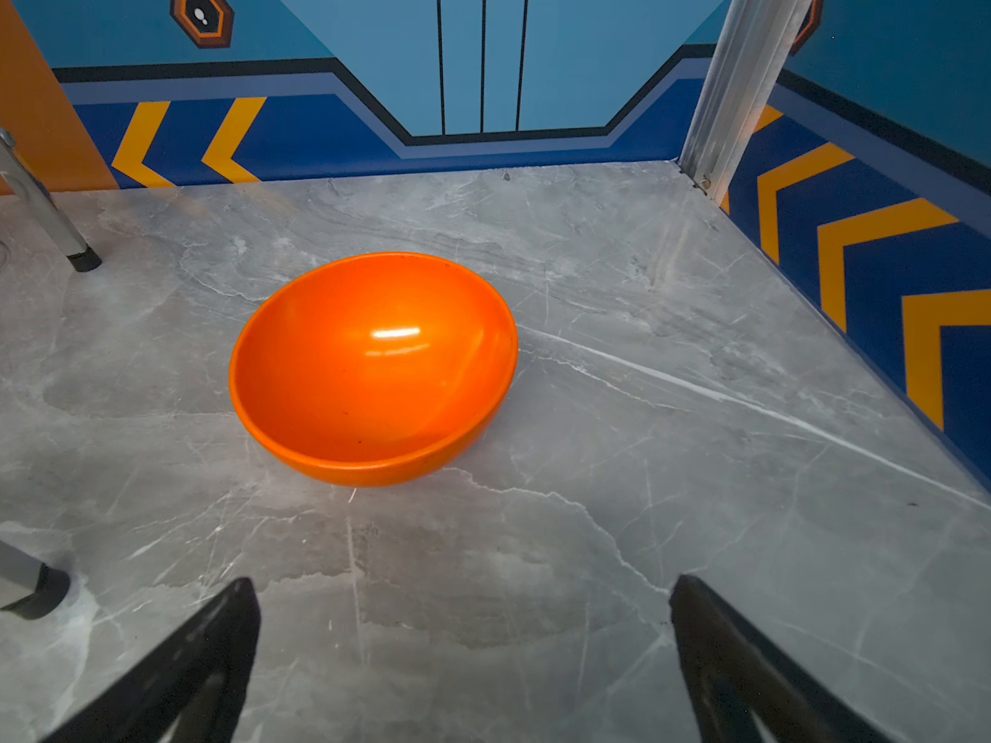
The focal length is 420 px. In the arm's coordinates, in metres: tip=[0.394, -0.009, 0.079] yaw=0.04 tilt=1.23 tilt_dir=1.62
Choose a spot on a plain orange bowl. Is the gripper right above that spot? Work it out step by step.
Plain orange bowl: at (376, 354)
Where the gripper would land: (462, 663)
Gap right in the image ≈ -0.041 m
Gap up in the image ≈ 0.118 m
Image right, in the arm's axes = (cos(yaw), sin(yaw)) = (cos(0.04), sin(0.04)) = (0.999, 0.040)
Image up, in the arm's axes = (-sin(yaw), cos(yaw)) = (-0.040, 0.999)
Move = gap right × image right + gap up × image up = -0.041 × (0.999, 0.040) + 0.118 × (-0.040, 0.999) = (-0.046, 0.116) m
Goal = tip + move = (0.394, -0.009) + (-0.046, 0.116) = (0.348, 0.107) m
Distance to move = √((-0.046)² + 0.116²) = 0.125 m
Lined up (within 0.02 m)? 0.125 ≥ 0.02, so no
